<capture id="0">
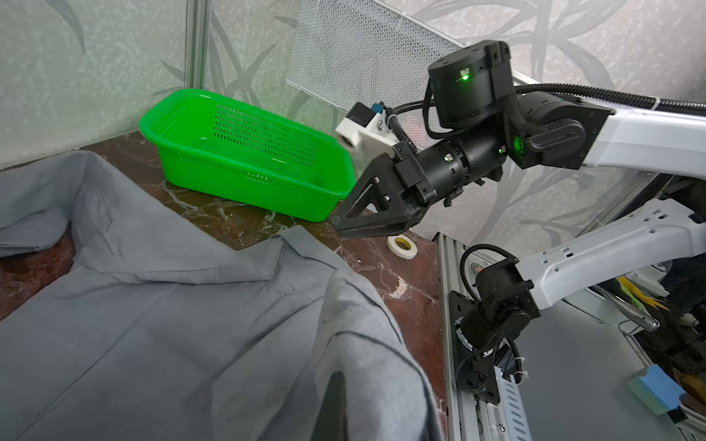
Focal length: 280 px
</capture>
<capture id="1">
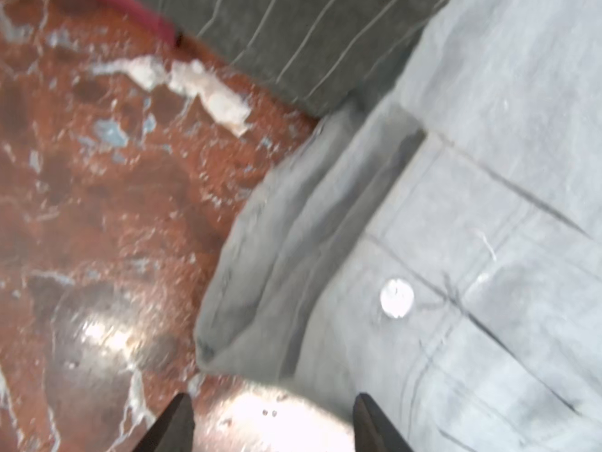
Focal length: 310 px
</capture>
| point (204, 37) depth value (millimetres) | 88 |
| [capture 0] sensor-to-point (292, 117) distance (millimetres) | 719 |
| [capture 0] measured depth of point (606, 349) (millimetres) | 651 |
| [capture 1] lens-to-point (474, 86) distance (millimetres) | 115 |
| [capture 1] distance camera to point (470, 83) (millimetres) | 115 |
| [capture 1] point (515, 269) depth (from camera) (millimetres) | 118 |
